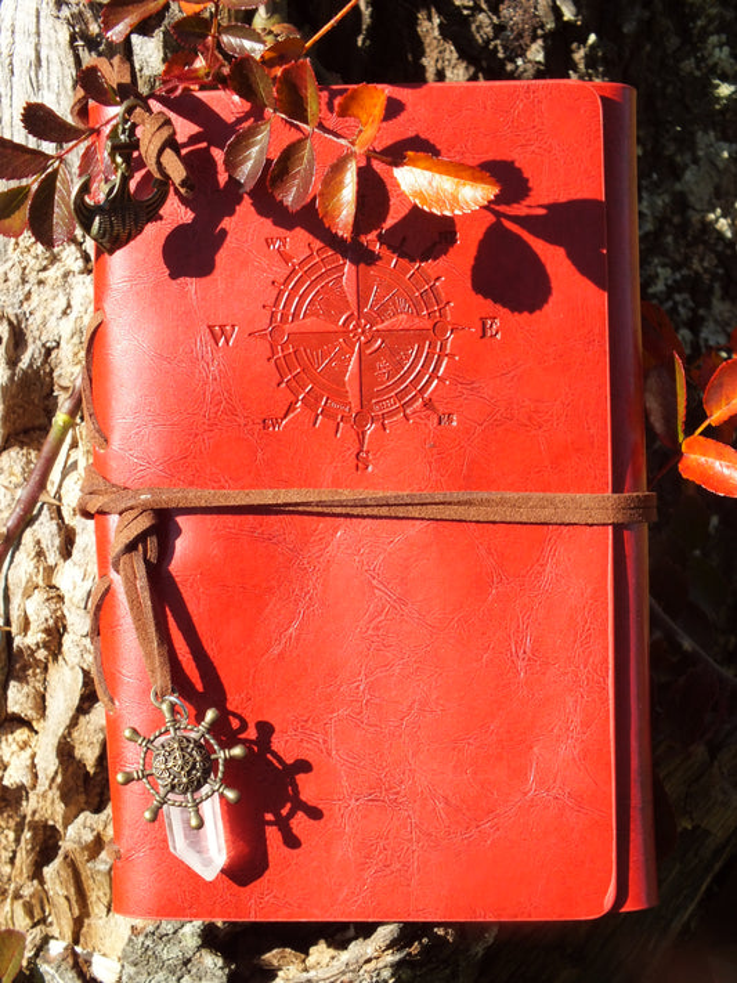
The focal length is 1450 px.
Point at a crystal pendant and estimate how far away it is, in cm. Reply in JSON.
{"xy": [199, 839], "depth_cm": 32.0}
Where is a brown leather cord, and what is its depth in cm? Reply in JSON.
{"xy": [311, 505], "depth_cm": 31.9}
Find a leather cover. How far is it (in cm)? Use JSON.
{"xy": [390, 621], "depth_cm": 32.1}
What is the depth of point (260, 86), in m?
0.309
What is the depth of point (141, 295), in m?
0.323
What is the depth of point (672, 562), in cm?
38.8
